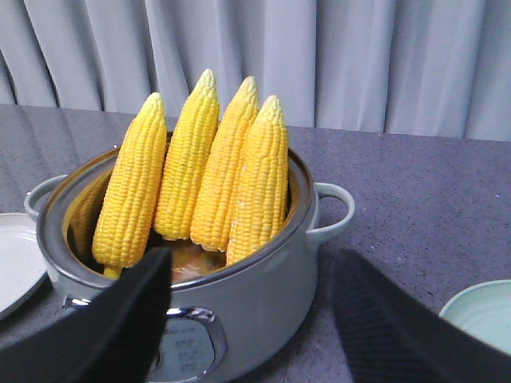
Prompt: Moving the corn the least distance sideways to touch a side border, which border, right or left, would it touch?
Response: left

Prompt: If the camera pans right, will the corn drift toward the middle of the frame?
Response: no

